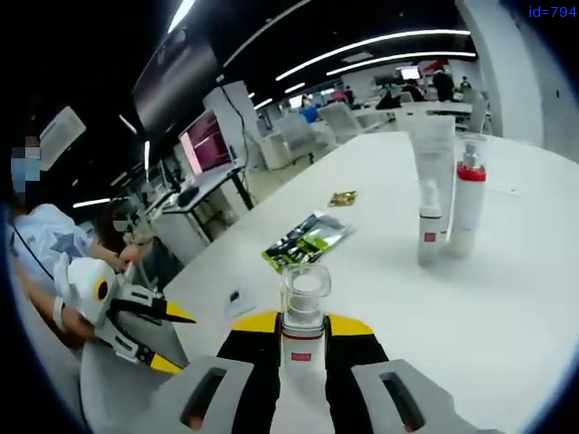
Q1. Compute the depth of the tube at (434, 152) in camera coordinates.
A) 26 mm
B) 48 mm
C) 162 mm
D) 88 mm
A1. C

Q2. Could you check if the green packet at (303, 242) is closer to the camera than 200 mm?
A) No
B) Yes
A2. A

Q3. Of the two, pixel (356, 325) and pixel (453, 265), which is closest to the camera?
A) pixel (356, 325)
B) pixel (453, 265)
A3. A

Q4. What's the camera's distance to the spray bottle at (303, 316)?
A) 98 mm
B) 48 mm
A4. A

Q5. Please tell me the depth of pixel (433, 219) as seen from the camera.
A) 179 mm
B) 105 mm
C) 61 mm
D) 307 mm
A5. A

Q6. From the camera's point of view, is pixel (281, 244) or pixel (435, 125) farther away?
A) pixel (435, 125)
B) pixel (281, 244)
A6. B

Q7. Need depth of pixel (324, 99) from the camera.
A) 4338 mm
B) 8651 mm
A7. A

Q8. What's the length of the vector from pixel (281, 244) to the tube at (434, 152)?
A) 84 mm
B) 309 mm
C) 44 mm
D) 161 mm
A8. B

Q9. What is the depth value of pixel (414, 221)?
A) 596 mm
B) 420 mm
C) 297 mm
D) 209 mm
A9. C

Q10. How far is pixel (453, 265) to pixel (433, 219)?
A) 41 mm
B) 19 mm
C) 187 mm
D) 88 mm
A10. D

